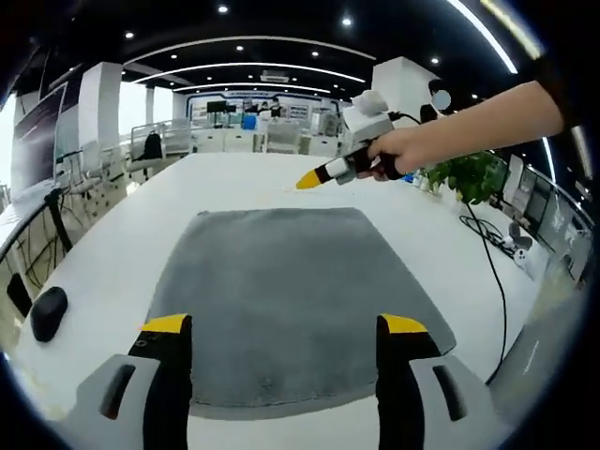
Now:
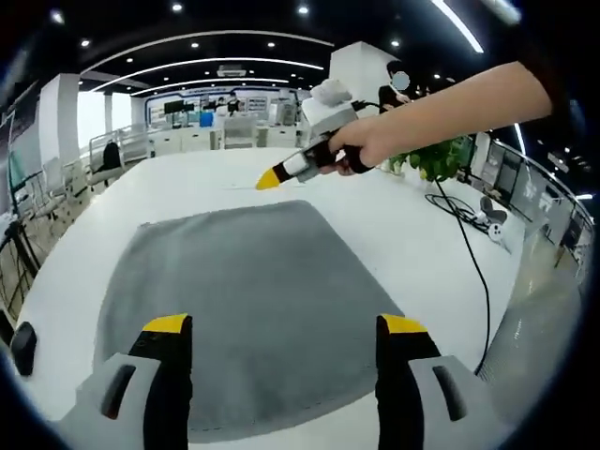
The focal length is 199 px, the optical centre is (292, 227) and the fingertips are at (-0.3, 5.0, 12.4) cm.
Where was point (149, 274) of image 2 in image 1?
[210, 258]
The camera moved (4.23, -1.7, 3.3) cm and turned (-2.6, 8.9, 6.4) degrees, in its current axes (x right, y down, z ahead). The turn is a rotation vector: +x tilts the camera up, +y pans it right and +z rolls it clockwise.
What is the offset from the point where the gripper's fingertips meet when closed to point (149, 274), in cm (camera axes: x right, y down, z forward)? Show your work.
Same point in image 1: (210, 258)
Lens distortion: too large to triangulate
Depth by eye ≈ 21.6 cm
Right of the camera ≈ -19.6 cm
Down from the camera ≈ 6.4 cm
From the fingertips = (right, down, depth) − fingertips = (-19.6, 6.4, 21.6) − (-0.3, 5.0, 12.4) = (-19.3, 1.4, 9.2) cm
Between the fingers? no
